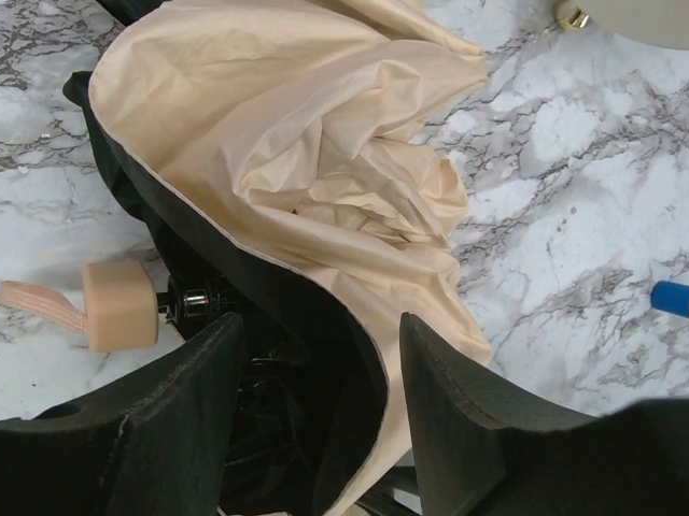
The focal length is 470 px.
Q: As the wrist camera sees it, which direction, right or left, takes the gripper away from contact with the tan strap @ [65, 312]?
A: Right.
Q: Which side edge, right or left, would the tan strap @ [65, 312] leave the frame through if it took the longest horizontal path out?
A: Right.
